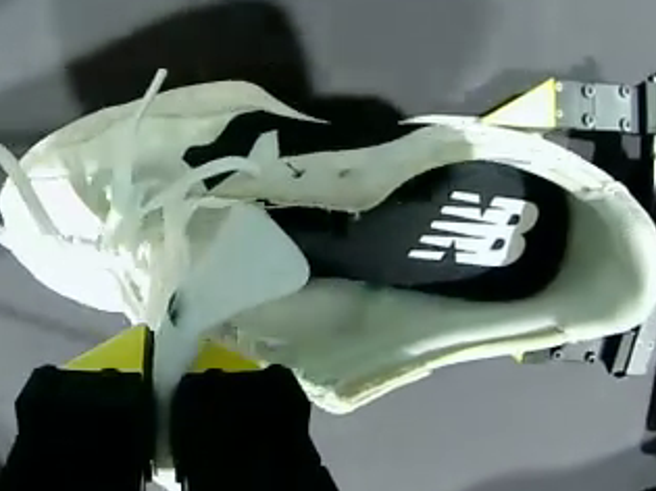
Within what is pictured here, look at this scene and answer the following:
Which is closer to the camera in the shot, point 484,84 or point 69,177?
point 69,177

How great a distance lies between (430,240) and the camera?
0.186 metres

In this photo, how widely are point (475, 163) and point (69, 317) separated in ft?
0.815

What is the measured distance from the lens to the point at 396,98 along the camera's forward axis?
21.3 cm

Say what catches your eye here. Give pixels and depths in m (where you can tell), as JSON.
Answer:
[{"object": "shoe tongue", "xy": [232, 263]}, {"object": "black insole", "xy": [450, 231], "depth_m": 0.185}]

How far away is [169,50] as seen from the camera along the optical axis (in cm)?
20.2

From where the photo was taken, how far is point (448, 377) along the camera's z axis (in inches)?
10.21

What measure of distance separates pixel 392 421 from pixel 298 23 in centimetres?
23.8

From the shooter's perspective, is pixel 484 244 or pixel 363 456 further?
pixel 363 456

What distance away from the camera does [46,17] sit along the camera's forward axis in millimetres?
192

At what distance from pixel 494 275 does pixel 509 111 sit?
0.230ft

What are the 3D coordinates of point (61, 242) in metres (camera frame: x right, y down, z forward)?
(-0.117, 0.002, 0.171)

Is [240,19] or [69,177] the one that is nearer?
[69,177]

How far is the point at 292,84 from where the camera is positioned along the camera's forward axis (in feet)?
0.688

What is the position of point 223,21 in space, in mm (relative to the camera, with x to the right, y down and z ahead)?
(-48, -113, 199)

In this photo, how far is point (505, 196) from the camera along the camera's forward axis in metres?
0.181

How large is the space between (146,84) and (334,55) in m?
0.100

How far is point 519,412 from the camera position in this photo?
27.1 centimetres
